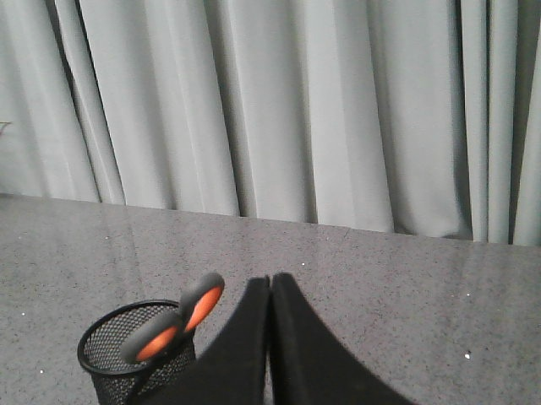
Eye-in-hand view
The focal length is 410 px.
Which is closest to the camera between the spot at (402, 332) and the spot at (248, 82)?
The spot at (402, 332).
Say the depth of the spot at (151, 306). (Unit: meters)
0.377 m.
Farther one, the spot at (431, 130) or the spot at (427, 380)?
The spot at (431, 130).
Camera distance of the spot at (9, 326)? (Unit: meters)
0.512 m.
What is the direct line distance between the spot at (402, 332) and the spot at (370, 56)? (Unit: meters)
0.391 m.
